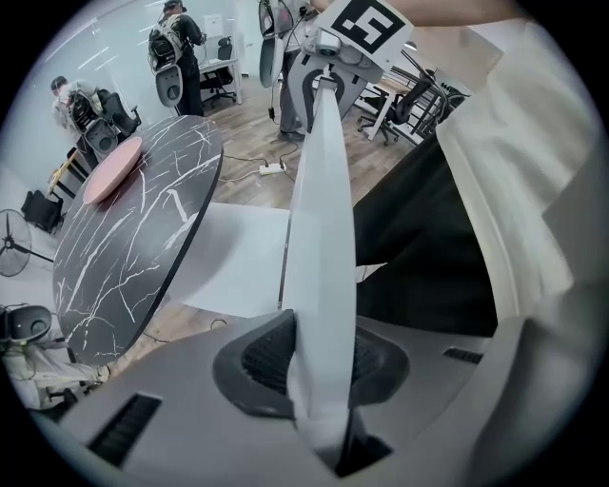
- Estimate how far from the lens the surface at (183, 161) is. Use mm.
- 230 mm.
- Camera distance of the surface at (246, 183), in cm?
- 107 cm.
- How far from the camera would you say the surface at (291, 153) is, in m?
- 1.25 m.
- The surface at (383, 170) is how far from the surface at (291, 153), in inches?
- 38 in.
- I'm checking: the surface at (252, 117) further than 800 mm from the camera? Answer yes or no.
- Yes.
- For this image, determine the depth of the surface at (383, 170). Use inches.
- 53 in.
